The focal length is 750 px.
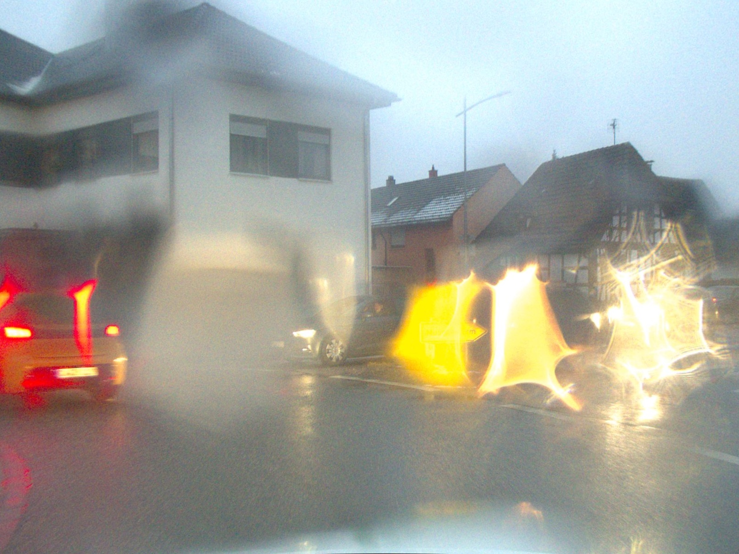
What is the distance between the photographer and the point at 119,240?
76.1ft

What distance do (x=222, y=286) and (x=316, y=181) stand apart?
478 centimetres

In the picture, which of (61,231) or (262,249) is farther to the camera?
(61,231)

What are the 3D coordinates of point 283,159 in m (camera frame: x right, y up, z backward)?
(-2.74, 3.57, -23.70)

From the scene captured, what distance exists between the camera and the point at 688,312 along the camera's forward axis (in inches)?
746

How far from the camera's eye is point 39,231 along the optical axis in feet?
86.0

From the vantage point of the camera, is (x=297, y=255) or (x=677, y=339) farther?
(x=297, y=255)

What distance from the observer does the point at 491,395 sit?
10.8 meters

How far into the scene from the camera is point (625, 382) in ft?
40.3

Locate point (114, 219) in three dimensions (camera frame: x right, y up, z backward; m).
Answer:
(-7.94, 1.71, -23.41)

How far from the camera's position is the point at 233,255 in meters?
22.5

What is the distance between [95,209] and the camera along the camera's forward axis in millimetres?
24035

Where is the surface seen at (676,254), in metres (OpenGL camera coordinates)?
(16.62, 1.18, -40.06)

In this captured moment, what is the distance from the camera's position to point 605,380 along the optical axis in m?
12.7

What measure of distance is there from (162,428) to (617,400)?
6.11m

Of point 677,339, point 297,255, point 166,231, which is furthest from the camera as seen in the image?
point 297,255

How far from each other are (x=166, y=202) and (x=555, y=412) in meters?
15.4

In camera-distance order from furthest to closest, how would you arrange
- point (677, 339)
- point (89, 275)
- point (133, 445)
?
point (89, 275), point (677, 339), point (133, 445)

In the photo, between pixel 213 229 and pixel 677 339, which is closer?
pixel 677 339

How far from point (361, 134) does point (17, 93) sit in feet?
38.3

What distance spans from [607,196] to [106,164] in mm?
17418

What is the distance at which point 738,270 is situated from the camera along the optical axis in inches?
2037

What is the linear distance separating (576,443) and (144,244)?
17740 millimetres
